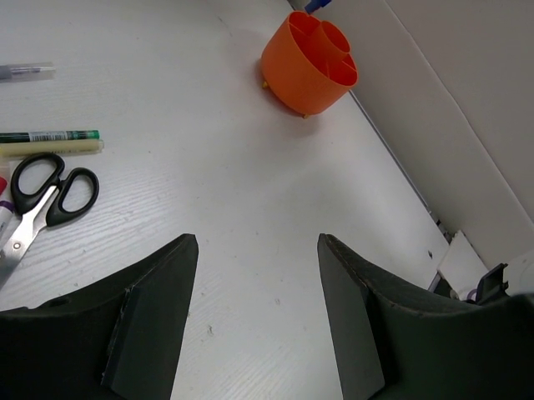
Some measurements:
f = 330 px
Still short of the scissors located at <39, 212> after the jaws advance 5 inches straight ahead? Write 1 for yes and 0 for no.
0
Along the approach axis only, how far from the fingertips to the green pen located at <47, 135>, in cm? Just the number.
15.1
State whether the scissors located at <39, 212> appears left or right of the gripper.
left
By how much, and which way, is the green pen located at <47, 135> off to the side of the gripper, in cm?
19.4 to the left
